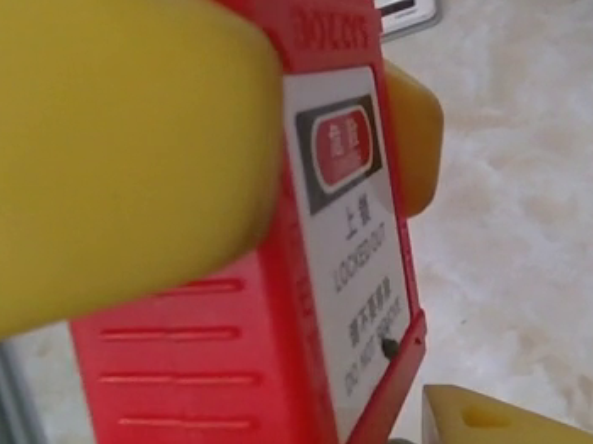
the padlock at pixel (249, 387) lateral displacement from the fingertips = 0.9 centimeters left
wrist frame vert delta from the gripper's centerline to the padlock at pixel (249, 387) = 3.7 centimeters up
